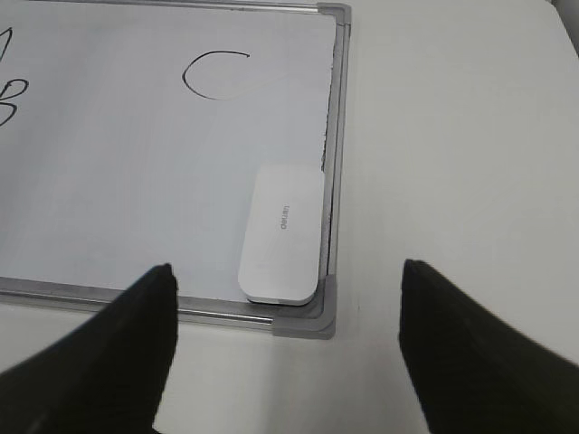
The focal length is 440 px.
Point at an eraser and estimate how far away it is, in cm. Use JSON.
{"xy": [281, 233], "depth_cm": 35.3}
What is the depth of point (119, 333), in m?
0.084
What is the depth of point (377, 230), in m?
0.388
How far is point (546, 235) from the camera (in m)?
0.382
